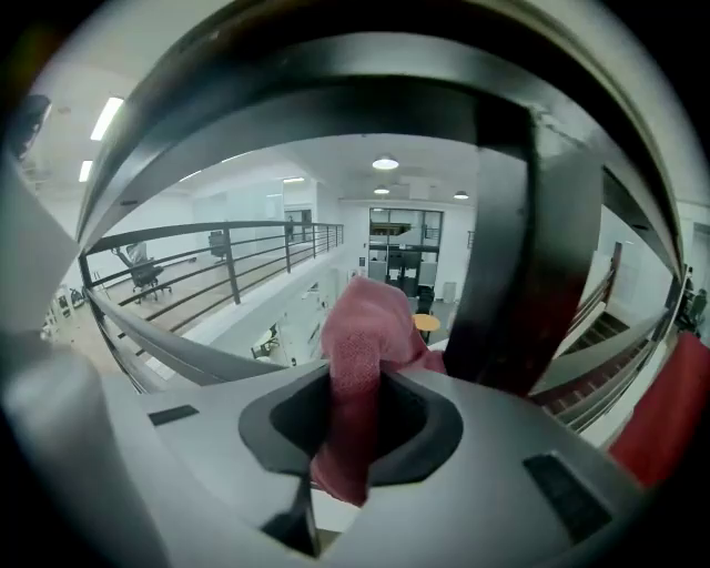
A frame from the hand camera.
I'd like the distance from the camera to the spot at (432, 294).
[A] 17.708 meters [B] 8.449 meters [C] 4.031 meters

B

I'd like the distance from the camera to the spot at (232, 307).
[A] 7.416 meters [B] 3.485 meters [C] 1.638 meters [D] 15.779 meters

C

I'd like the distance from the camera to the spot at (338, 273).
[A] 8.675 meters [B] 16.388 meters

A

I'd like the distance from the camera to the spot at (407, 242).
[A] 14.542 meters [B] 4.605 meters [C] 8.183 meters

C

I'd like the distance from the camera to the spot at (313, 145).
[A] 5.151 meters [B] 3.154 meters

B

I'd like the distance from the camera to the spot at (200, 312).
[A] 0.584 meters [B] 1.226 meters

B

